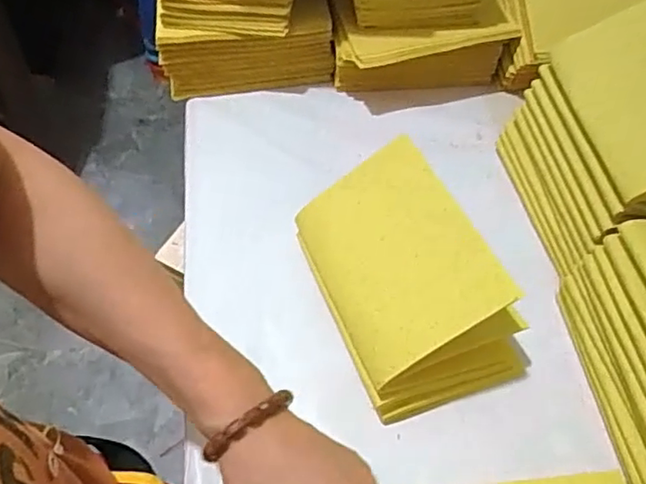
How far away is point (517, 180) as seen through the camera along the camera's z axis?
56.2cm

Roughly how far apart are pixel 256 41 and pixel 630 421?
449 millimetres

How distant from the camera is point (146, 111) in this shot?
1.92 meters

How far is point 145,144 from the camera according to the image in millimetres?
1899

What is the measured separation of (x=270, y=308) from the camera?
612 mm

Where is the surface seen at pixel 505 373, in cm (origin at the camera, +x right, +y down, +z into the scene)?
(13.7, 9.9, 46.0)

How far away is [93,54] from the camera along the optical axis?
79.23 inches

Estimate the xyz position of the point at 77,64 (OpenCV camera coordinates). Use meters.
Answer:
(-0.814, -0.590, 2.032)

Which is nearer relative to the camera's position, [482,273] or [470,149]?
[482,273]

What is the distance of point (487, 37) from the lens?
590 mm

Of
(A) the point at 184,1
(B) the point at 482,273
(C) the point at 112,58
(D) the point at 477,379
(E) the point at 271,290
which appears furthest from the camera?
(C) the point at 112,58

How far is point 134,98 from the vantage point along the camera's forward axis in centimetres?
197.2

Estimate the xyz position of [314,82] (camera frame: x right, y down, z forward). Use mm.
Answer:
(-8, -168, 645)

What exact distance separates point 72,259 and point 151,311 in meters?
0.05

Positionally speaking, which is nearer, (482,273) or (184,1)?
(482,273)

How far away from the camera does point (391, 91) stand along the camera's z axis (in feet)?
2.12

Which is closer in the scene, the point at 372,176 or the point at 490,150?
the point at 372,176

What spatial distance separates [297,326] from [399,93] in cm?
26.7

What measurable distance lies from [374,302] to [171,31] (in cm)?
33.2

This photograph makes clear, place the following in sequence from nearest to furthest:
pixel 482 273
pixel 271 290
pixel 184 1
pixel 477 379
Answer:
pixel 482 273 → pixel 477 379 → pixel 184 1 → pixel 271 290

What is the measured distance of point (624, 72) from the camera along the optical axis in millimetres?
523

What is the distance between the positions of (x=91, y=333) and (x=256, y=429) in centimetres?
10.2

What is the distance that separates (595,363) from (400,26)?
35.0 cm
